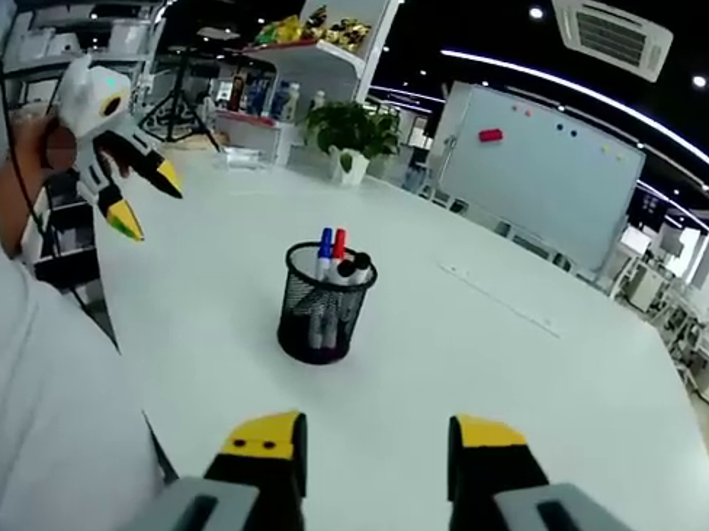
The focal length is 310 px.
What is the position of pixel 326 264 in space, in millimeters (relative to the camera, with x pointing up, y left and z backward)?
(1, 29, -309)

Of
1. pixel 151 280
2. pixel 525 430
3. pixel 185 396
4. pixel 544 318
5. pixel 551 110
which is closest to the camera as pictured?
pixel 185 396

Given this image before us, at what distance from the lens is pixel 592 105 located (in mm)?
3019

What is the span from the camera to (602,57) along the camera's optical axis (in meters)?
1.51

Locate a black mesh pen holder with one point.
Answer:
(324, 306)

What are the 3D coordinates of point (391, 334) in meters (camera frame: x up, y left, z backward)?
(-0.087, -0.046, -0.376)

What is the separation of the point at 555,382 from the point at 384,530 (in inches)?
13.09

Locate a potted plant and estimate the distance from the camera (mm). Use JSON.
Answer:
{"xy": [355, 132], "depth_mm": 956}

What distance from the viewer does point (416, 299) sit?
0.47 m

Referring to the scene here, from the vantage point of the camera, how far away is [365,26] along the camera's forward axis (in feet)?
3.57

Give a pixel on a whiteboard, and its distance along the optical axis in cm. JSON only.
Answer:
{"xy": [541, 171], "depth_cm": 112.4}

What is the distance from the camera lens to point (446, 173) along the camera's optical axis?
1430 mm

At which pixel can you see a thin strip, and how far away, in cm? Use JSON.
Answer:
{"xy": [500, 299], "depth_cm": 55.1}

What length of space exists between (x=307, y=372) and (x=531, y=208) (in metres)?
1.28

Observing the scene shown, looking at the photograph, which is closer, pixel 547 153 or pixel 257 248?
pixel 257 248

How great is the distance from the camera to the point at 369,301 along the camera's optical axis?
0.43 meters

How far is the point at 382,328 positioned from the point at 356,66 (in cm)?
121.6

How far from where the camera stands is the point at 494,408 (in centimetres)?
28.9

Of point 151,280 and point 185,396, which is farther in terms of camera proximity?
point 151,280

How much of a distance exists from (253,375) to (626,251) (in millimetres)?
3155

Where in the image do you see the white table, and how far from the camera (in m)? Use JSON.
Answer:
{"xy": [512, 357], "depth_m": 0.384}

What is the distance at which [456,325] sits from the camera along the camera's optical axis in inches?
16.95
